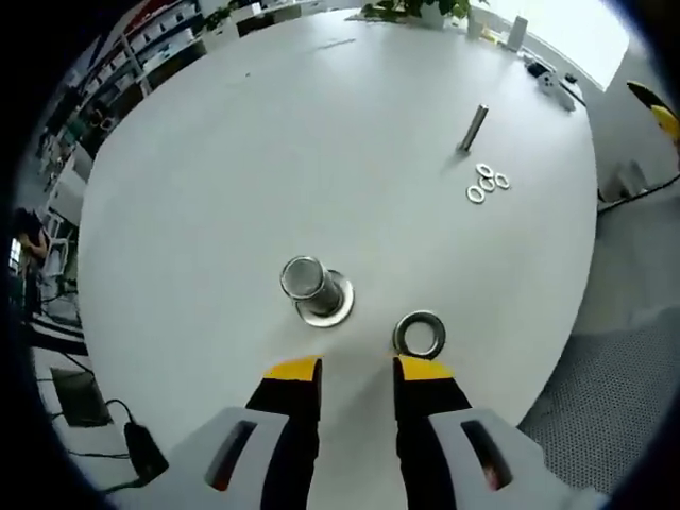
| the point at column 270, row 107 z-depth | 222 mm |
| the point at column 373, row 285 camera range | 150 mm |
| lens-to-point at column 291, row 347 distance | 137 mm |
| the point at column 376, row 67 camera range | 259 mm |
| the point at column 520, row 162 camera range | 192 mm |
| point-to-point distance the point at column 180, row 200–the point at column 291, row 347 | 193 mm |
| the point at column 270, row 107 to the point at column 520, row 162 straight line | 311 mm |
